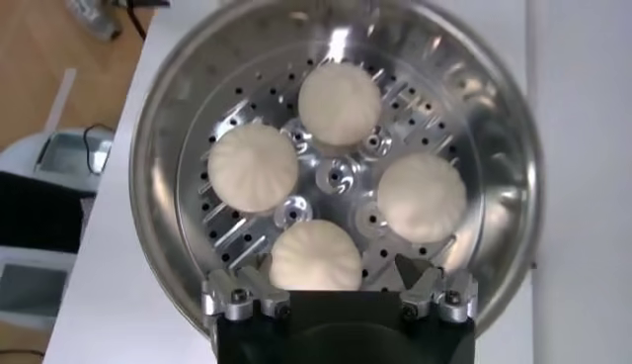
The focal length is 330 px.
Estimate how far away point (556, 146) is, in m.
0.45
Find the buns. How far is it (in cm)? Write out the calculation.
Pixel: (252, 166)
Edge pixels: (221, 200), (285, 135)
Size in the image = sqrt((285 - 221)^2 + (200 - 135)^2) = 91 px
True size ≈ 7.6 cm
Depth = focal length * true size / size in the image = 330 * 7.6 / 91 = 27.6 cm
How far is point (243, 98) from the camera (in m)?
0.32
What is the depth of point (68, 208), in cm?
85.0
